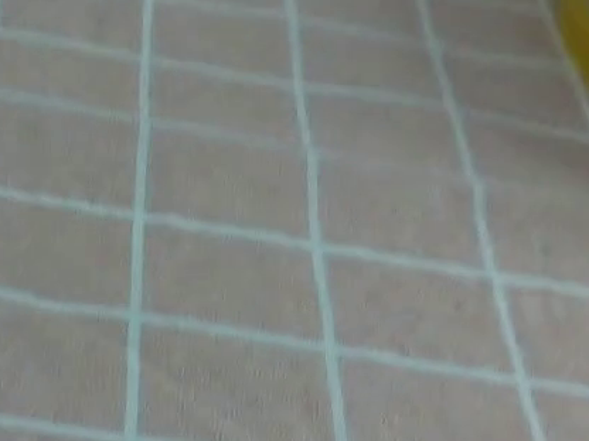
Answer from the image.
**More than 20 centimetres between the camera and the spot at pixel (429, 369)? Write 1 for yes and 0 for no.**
1

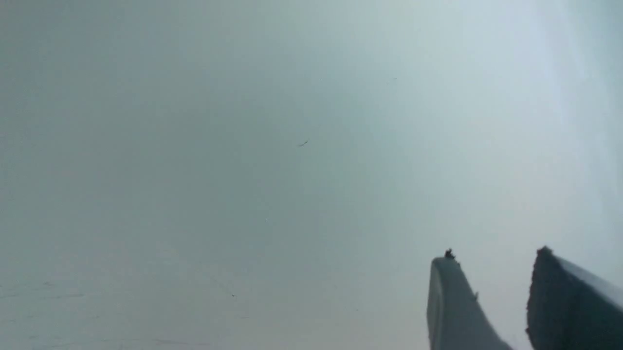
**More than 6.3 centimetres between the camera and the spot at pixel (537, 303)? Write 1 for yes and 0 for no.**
1

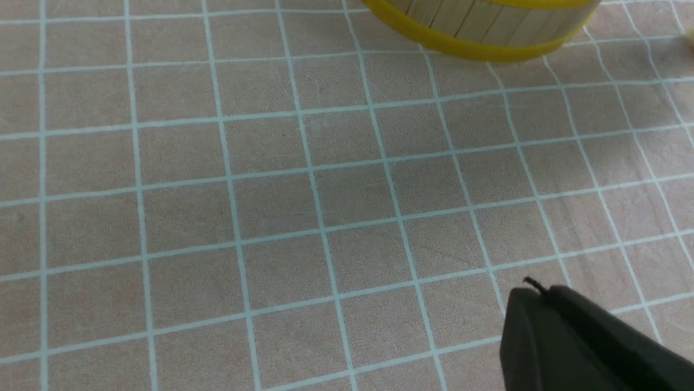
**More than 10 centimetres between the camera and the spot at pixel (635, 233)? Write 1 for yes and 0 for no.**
1

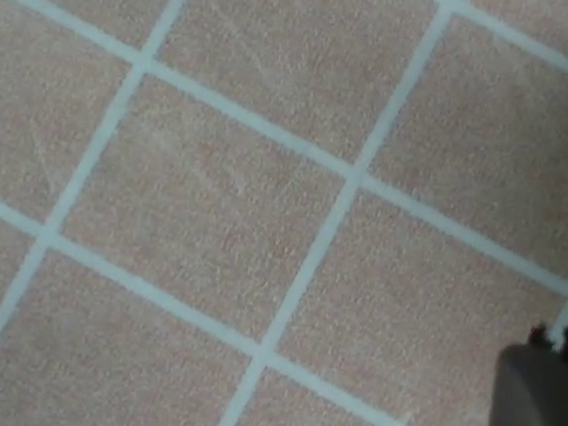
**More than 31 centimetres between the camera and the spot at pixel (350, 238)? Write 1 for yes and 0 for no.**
0

